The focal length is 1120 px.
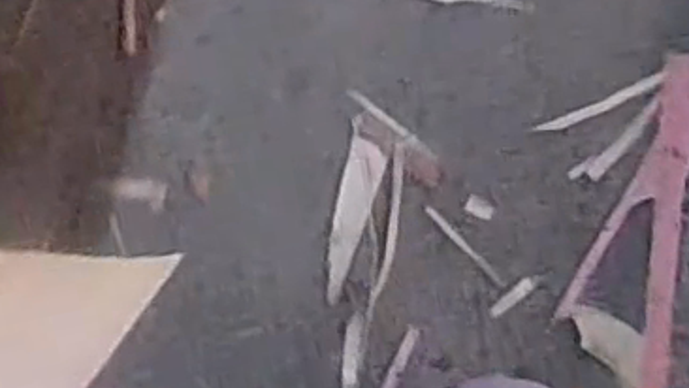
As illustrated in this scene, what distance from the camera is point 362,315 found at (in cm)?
152.0

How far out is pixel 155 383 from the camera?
1488 mm

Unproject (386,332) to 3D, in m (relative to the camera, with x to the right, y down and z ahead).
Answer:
(0.058, 0.188, 1.522)

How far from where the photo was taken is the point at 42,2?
60.30 inches

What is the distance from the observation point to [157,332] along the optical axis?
1.50 meters

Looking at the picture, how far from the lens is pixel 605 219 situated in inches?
60.47

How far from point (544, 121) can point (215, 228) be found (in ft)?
1.57

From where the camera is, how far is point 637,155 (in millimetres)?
1544

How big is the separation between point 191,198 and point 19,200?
239mm

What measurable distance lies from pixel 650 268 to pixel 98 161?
30.45 inches

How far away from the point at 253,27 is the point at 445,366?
0.53 m

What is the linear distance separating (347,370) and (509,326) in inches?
9.01

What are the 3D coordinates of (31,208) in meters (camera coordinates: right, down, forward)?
(-0.433, 0.020, 1.548)

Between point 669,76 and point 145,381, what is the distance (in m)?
0.82

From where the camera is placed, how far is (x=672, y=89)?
1542 mm

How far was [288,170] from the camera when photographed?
1526mm

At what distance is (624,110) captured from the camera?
60.62 inches

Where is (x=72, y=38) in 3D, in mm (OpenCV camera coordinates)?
(-372, -213, 1537)
